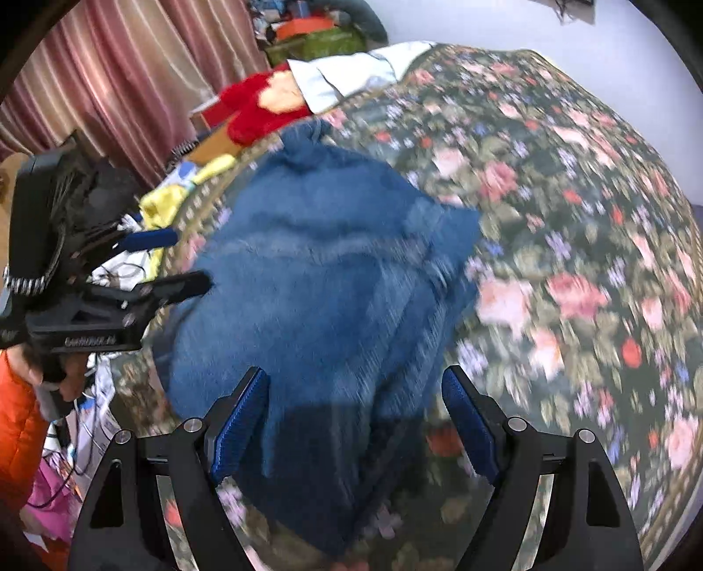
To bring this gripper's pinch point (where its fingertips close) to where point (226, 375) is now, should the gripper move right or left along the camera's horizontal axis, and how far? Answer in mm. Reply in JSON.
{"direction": "left", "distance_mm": 68}

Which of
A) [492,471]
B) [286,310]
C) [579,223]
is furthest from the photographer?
[579,223]

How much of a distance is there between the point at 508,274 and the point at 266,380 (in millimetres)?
211

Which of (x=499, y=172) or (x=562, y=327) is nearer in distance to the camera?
(x=562, y=327)

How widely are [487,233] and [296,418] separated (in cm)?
24.8

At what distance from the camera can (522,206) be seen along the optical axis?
0.233 m

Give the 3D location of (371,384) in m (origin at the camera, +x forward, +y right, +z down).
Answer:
(0.096, 0.006, 0.033)

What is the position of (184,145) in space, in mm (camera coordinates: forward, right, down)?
(888, -756, -671)

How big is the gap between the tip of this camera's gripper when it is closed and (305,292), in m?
0.047

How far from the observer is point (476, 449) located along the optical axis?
71mm

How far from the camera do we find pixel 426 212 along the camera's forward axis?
0.143 meters

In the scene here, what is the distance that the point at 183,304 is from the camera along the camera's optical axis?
0.171 meters

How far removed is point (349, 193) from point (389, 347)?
0.116 meters

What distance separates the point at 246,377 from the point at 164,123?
1.698m

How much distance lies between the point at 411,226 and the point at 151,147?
1667 mm

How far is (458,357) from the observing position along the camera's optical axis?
178 millimetres

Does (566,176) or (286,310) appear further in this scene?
(566,176)

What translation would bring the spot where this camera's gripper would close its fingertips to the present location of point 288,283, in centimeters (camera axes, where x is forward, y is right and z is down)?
(2.0, -3.8, -4.3)

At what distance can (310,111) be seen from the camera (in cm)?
45.9

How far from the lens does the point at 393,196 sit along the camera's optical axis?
161 mm

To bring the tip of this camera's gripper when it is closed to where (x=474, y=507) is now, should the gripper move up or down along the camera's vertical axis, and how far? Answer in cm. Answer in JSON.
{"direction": "down", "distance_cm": 8.2}

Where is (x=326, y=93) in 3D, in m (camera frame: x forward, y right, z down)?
(0.461, -0.059, -0.437)

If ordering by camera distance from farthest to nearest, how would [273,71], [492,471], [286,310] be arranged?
1. [273,71]
2. [286,310]
3. [492,471]

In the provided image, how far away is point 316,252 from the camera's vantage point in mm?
155

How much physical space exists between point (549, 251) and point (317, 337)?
234 mm

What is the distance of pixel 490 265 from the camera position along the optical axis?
0.741 feet

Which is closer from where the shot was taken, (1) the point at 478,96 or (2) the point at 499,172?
(2) the point at 499,172
